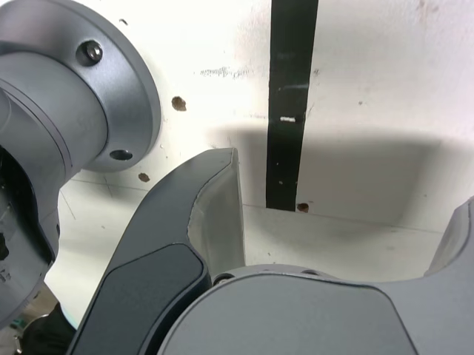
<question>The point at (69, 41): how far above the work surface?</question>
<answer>1.8 cm</answer>
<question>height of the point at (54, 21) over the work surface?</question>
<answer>1.5 cm</answer>
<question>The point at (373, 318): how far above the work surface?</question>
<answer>11.7 cm</answer>
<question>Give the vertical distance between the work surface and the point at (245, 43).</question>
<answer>0.0 cm</answer>
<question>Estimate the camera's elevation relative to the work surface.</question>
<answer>14.6 cm</answer>
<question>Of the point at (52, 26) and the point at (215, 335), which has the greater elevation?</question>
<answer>the point at (215, 335)</answer>
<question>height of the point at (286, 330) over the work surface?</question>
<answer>12.2 cm</answer>
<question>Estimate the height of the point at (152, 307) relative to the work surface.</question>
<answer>12.0 cm</answer>
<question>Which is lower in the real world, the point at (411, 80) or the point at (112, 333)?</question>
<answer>the point at (411, 80)</answer>
